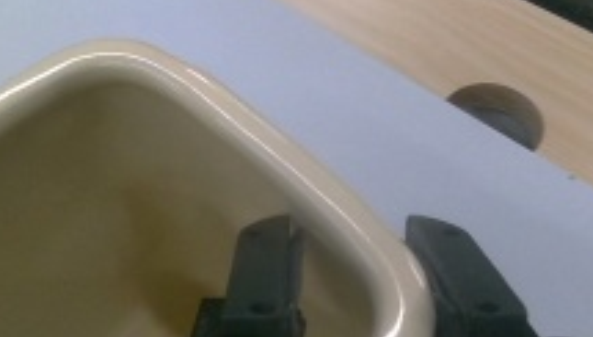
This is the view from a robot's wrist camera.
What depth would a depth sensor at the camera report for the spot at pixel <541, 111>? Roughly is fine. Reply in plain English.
30cm.

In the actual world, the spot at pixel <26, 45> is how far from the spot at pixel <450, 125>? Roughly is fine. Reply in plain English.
About 21cm, straight-line.

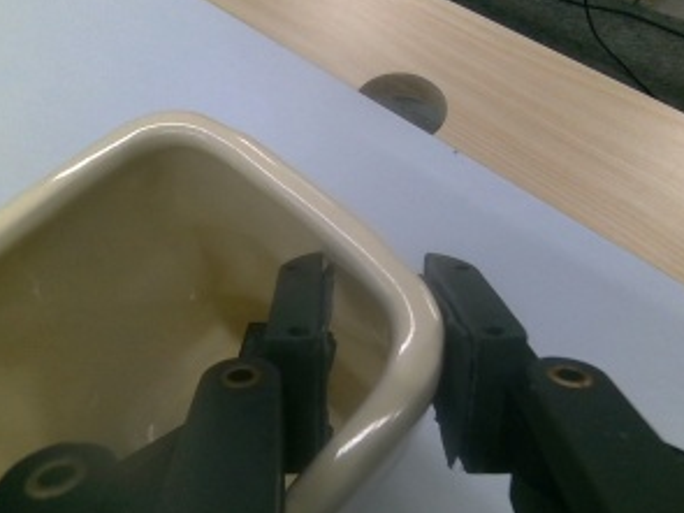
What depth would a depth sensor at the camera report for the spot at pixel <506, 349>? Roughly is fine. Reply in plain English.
7cm.

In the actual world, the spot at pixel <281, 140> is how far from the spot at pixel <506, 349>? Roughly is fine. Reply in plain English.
About 18cm, straight-line.

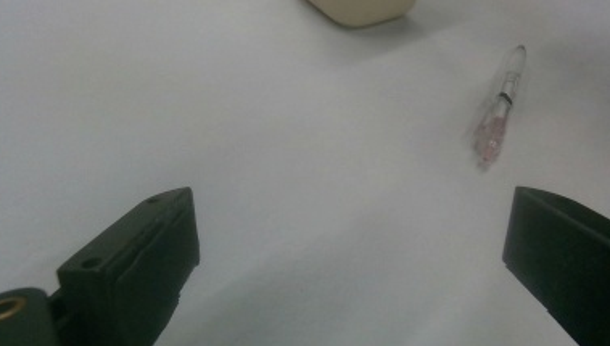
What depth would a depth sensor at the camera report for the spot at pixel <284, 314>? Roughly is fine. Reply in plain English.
13cm.

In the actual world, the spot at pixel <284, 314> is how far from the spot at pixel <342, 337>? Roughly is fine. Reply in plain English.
About 2cm, straight-line.

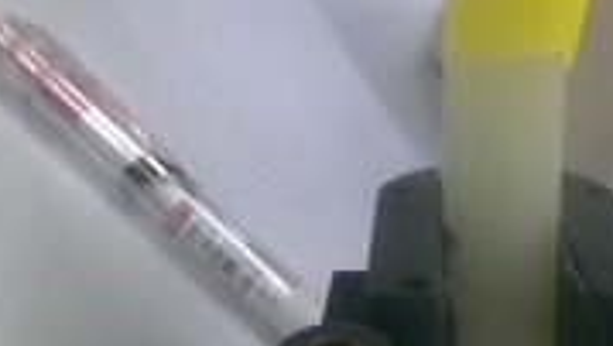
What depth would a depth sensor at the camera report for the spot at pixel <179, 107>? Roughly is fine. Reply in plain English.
19cm.

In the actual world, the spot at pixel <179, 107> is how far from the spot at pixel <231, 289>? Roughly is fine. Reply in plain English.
About 5cm, straight-line.

